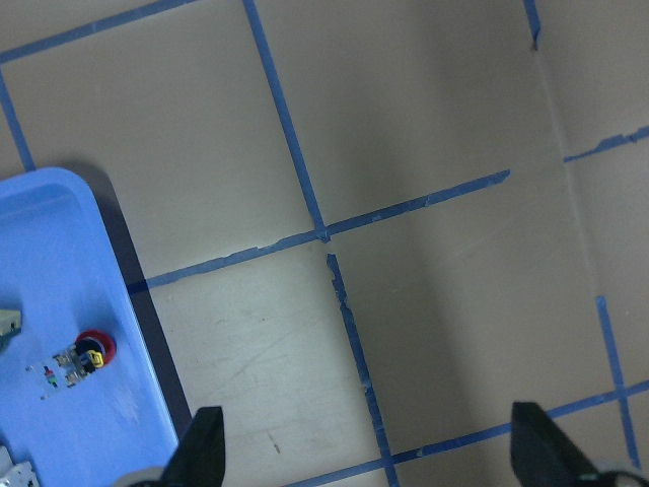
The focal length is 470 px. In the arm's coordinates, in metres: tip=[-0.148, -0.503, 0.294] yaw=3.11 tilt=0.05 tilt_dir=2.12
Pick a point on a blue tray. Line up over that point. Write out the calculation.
Blue tray: pixel (104, 428)
Spot straight below the gripper: (332, 260)
Offset right in the picture ≈ -0.229 m
Offset up in the picture ≈ -0.168 m
Picture right, in the arm's axes = (cos(yaw), sin(yaw)) = (cos(3.11), sin(3.11)) = (-1.000, 0.032)
Picture up, in the arm's axes = (-sin(yaw), cos(yaw)) = (-0.032, -1.000)
Move = offset right × picture right + offset up × picture up = -0.229 × (-1.000, 0.032) + (-0.168) × (-0.032, -1.000) = (0.234, 0.161) m
New position = tip + move = (-0.148, -0.503) + (0.234, 0.161) = (0.086, -0.342) m
Length of the move = √(0.234² + 0.161²) = 0.284 m
Lined up to begin with (within 0.02 m)? 0.284 ≥ 0.02, so no
